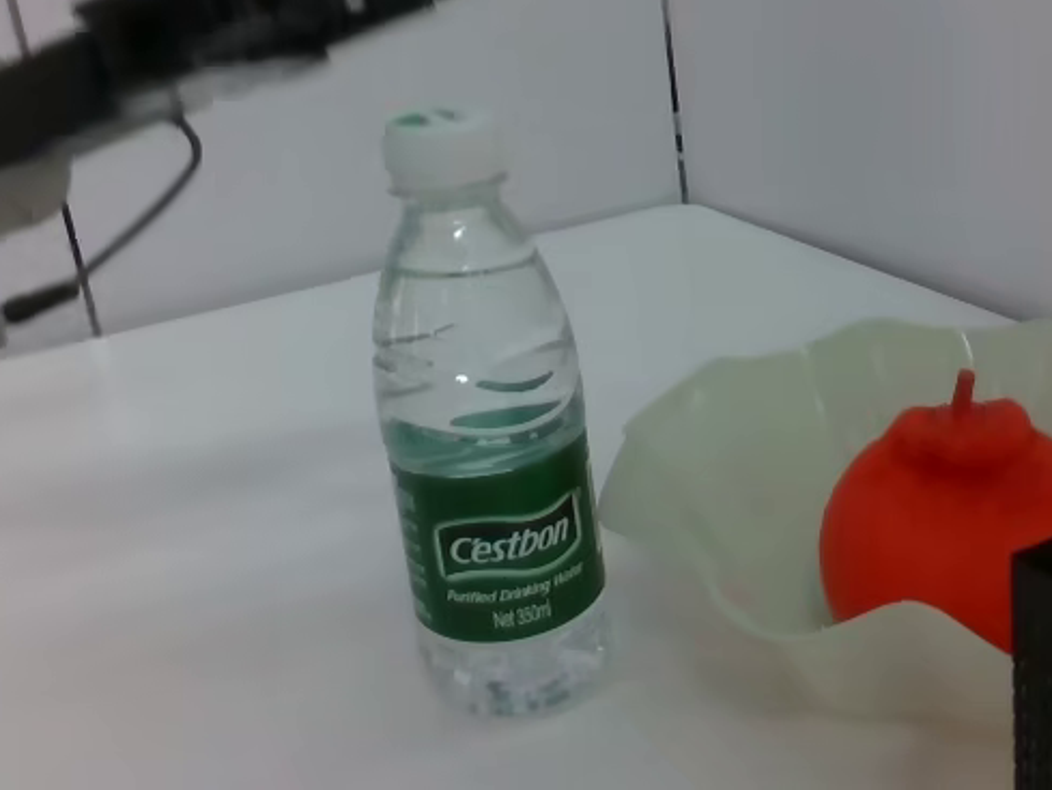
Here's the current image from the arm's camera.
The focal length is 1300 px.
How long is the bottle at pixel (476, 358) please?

Best guess, 18.0 centimeters.

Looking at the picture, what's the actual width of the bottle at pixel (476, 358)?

Just about 5.8 centimeters.

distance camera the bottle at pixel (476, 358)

That's 36.1 centimeters.

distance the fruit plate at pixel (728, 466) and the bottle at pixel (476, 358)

Close to 13.8 centimeters.

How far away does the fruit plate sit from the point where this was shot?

I'd say 46.7 centimeters.

